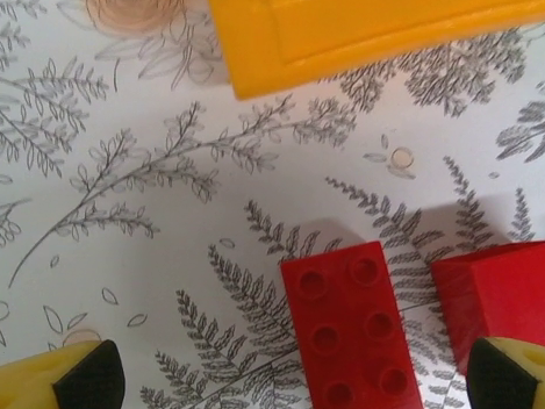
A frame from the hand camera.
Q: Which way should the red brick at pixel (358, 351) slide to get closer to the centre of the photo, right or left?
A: left
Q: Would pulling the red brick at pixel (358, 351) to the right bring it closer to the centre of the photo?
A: no
